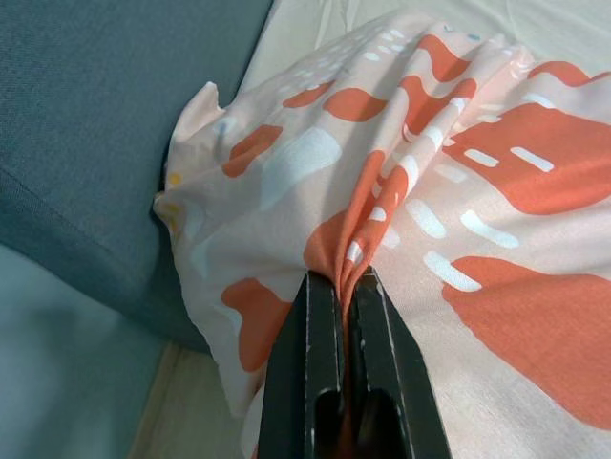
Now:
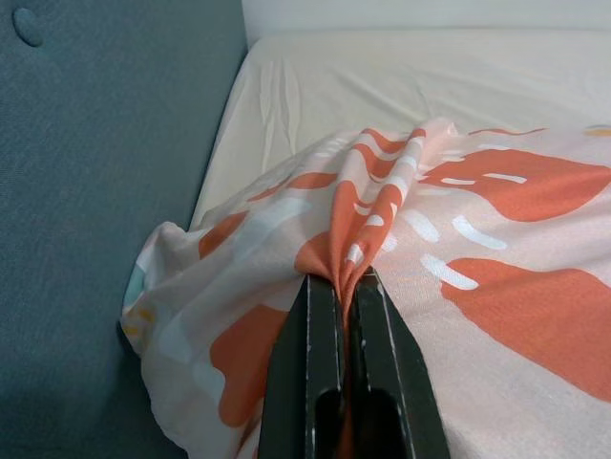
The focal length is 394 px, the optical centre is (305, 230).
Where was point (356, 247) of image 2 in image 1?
moved
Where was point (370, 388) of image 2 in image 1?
on the gripper
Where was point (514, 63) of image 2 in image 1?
out of view
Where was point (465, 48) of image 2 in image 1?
out of view
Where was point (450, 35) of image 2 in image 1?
out of view
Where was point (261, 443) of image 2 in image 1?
on the gripper
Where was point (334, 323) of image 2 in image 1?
on the gripper
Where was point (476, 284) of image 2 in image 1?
moved
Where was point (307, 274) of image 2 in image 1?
on the gripper
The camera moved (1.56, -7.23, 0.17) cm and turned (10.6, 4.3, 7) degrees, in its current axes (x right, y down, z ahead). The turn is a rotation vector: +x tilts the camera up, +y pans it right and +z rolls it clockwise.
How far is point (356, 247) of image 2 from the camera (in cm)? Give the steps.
Same point in image 1: it moved, so can't triangulate
Estimated depth ~ 10.7 cm
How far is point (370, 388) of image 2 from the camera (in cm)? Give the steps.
Same point in image 1: it moves with the camera, so can't triangulate
Estimated depth ~ 6.9 cm
